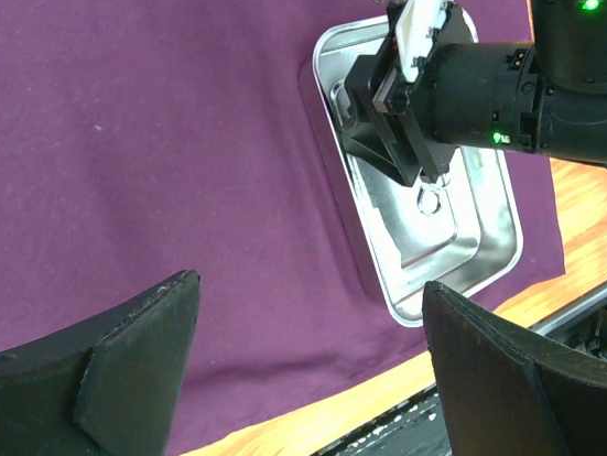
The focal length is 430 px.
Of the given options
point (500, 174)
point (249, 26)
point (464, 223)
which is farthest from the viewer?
point (464, 223)

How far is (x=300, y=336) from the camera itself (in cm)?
35.3

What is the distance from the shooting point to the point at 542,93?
7.81 inches

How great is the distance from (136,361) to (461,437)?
0.268ft

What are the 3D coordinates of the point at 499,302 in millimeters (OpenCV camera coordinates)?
(199, 75, 431)

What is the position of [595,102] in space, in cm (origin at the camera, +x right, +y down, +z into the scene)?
(12.9, -5.5, 18.5)

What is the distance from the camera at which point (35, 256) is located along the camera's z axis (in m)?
0.27

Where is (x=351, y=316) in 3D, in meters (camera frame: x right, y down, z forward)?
(0.042, 0.077, 0.372)

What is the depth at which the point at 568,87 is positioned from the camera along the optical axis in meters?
0.18

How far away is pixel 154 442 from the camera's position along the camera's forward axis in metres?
0.11

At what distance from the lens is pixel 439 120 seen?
0.774 feet

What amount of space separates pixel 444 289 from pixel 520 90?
5.10 inches

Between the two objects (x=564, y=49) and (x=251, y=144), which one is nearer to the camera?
(x=564, y=49)

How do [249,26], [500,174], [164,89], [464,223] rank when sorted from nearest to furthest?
[164,89]
[249,26]
[500,174]
[464,223]

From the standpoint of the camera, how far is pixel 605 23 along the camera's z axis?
5.69 inches

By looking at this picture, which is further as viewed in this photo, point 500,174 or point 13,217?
point 500,174

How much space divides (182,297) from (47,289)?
0.645ft

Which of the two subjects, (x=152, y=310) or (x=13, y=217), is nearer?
(x=152, y=310)

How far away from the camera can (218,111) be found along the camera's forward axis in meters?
0.32

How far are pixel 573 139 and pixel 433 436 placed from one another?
0.34 meters

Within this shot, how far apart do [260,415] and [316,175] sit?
19.4 cm

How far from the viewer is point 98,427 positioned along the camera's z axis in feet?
0.27

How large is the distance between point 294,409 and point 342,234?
0.15 m
